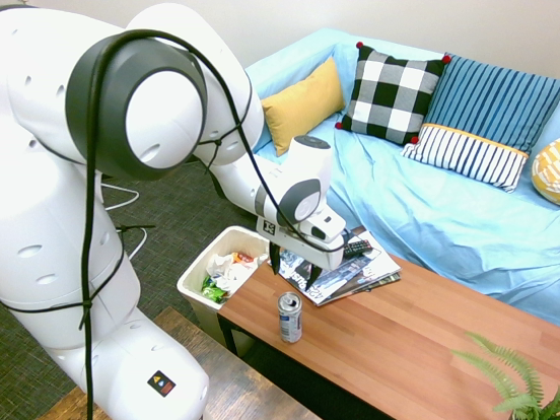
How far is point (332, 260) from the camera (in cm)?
79.2
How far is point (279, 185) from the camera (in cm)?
64.8
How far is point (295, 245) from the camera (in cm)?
83.7
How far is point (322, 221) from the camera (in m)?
0.768
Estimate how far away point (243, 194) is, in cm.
67.8
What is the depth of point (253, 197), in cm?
66.9
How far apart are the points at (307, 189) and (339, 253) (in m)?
0.189
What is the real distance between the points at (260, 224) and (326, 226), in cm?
17.4
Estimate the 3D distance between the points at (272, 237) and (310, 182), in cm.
22.8
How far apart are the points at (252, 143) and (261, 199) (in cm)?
19.1
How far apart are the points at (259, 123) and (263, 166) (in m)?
0.209
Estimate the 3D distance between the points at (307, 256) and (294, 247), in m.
0.035
